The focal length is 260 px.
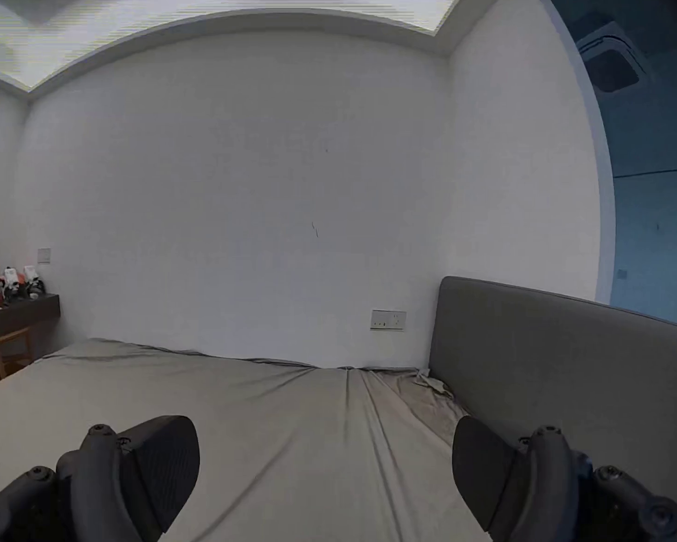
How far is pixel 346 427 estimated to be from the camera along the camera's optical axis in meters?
0.743

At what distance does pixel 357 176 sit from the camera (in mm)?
1211

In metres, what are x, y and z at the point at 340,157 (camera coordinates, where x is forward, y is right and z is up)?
(1.196, 0.013, 0.541)

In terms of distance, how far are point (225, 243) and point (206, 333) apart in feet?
1.491

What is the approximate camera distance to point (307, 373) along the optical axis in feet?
3.720

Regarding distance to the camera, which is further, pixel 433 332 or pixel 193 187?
pixel 433 332

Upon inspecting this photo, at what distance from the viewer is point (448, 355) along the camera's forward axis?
108.8cm

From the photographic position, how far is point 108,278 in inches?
42.48

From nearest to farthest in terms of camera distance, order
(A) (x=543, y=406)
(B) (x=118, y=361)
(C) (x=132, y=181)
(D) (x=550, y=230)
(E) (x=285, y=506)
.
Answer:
(E) (x=285, y=506) → (A) (x=543, y=406) → (D) (x=550, y=230) → (B) (x=118, y=361) → (C) (x=132, y=181)

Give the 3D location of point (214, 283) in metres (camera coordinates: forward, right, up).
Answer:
(1.162, -0.586, -0.048)

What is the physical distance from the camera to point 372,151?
3.977ft

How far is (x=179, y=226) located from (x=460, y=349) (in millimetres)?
1392

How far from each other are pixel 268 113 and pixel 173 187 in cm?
58.7

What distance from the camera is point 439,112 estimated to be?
123.7cm

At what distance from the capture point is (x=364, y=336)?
1265 mm

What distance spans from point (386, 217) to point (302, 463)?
1063 millimetres

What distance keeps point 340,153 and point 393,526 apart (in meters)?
1.370

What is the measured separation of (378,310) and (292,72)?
1318 mm

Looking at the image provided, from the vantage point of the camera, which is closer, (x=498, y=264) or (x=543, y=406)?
(x=543, y=406)

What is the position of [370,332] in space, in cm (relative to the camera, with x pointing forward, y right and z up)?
(126.7, 16.1, -30.1)

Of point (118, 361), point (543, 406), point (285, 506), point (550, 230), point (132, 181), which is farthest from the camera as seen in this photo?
point (132, 181)

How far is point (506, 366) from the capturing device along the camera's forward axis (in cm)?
70.5

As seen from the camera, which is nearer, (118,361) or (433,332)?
(118,361)
